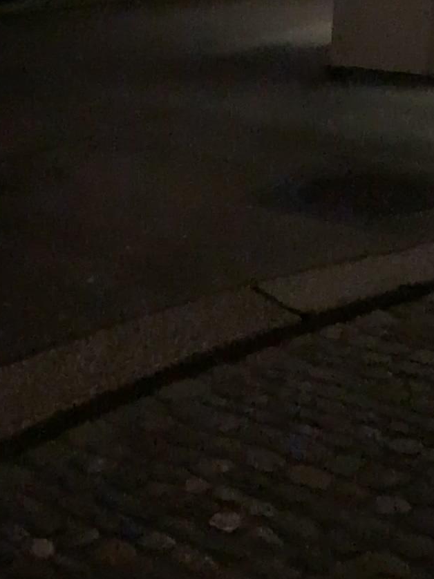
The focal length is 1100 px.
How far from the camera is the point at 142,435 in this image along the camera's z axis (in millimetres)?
2826

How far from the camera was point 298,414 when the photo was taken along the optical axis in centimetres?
291

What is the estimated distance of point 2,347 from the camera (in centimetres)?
320

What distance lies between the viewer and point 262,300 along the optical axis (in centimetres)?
359

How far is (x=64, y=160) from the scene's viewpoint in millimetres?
4880

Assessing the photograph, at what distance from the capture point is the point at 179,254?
3937 millimetres

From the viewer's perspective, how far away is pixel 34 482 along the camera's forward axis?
262 cm

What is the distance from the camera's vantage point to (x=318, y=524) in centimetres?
241

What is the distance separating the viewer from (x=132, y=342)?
329 centimetres
